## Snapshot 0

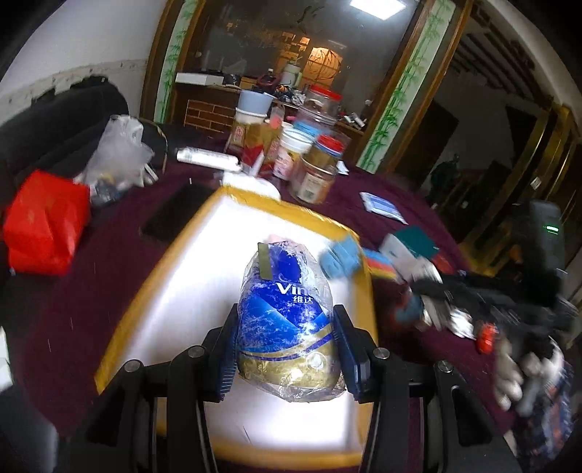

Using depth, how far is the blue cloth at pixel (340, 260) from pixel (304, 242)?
In the real scene, the blue cloth at pixel (340, 260) and pixel (304, 242) are separated by 6.3 centimetres, point to point.

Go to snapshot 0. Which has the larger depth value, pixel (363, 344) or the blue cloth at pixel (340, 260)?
Of pixel (363, 344) and the blue cloth at pixel (340, 260), the one farther from the camera is the blue cloth at pixel (340, 260).

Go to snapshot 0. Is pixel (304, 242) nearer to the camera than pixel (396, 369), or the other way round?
Depth-wise, of pixel (396, 369) and pixel (304, 242), the nearer is pixel (396, 369).

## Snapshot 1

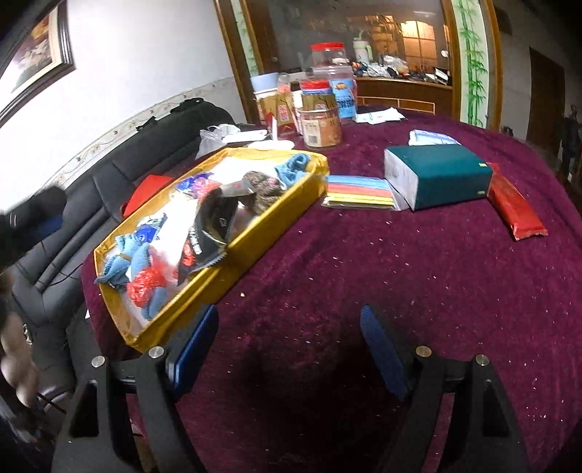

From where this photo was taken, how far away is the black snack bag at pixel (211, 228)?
The camera is separated from the black snack bag at pixel (211, 228) by 18.5 centimetres.

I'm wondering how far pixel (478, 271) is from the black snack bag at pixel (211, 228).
As the crow flies, the black snack bag at pixel (211, 228) to pixel (478, 271) is 25.9 centimetres.

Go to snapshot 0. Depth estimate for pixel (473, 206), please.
From where the picture was taken, pixel (473, 206) is about 246.0 centimetres away.

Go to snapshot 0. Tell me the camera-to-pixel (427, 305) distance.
Along the camera's viewing axis, pixel (427, 305) is 16.9 centimetres out.

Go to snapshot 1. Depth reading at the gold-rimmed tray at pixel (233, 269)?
The gold-rimmed tray at pixel (233, 269) lies at roughly 20.0 centimetres from the camera.

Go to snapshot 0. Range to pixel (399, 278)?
Along the camera's viewing axis, pixel (399, 278) is 36.4 centimetres out.

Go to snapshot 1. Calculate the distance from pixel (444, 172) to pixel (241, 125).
In the real scene, pixel (444, 172) and pixel (241, 125) are separated by 146.3 centimetres, point to point.

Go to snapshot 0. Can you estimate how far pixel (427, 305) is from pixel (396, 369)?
Straight-line distance, pixel (396, 369) to pixel (427, 305): 13.8 centimetres.

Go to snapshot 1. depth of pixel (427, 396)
Measured from the camera, pixel (427, 396) is 4.7 centimetres away.

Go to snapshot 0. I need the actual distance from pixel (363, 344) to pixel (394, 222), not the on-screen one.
The estimated distance from pixel (394, 222) to pixel (363, 344) is 54.1 centimetres.

